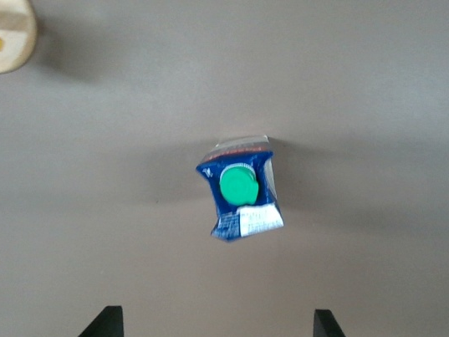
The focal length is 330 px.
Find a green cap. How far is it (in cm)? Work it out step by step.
Location: (239, 186)
Opposite edges: (239, 164), (239, 205)
Span in the image = 205 - 164 = 41 px
Physical span ≈ 3.5 cm
Distance = focal length * physical span / span in the image = 330 * 3.5 / 41 = 28.2 cm
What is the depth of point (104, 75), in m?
0.45
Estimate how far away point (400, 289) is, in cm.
51.8
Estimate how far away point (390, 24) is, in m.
0.42
